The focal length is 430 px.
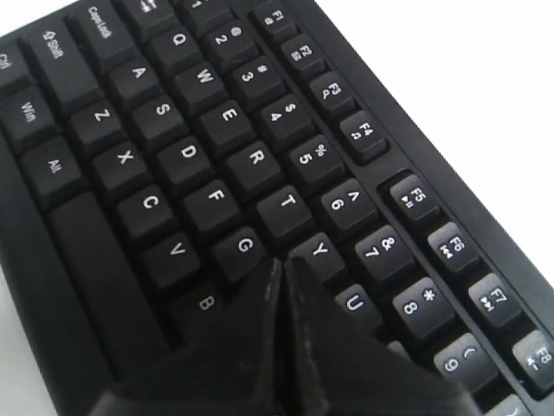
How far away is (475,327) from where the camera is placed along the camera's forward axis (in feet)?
0.412

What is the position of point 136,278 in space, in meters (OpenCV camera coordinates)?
(-0.043, 0.027, 0.130)

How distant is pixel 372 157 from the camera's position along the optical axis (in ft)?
0.475

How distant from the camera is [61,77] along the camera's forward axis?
6.05 inches

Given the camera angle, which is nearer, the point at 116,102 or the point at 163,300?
the point at 163,300

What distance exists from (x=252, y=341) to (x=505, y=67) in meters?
0.168

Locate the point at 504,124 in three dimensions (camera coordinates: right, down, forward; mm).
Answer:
(91, -26, 172)

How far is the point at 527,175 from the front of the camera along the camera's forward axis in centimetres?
16.5

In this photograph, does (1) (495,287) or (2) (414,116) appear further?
(2) (414,116)

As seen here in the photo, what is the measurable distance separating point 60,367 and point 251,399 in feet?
0.328

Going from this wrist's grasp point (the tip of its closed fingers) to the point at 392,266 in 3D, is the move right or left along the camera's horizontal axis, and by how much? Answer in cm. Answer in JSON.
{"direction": "right", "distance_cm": 3.4}

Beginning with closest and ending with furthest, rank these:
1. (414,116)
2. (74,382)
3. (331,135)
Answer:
(74,382) → (331,135) → (414,116)

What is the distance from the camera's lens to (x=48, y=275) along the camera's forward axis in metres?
0.134

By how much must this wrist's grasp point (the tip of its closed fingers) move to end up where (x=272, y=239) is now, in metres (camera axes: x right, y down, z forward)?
(-0.003, -0.018, 0.014)

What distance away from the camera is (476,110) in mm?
175

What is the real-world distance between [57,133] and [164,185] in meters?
0.043

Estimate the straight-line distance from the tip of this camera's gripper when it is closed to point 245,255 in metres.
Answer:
0.021

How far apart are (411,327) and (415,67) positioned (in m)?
0.110

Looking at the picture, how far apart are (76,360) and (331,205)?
89 millimetres

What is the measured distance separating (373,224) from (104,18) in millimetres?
125

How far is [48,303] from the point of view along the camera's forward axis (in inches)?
5.18

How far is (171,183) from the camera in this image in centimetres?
14.0

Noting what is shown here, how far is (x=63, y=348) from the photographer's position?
0.127 metres

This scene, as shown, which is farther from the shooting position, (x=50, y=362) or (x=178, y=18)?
(x=178, y=18)

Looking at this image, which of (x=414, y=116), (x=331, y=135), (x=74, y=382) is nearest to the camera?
(x=74, y=382)

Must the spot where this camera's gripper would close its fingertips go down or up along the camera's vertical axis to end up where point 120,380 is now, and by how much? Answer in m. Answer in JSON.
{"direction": "down", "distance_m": 0.021}

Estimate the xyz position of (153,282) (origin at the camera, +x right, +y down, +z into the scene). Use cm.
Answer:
(-3.7, 2.8, 12.9)
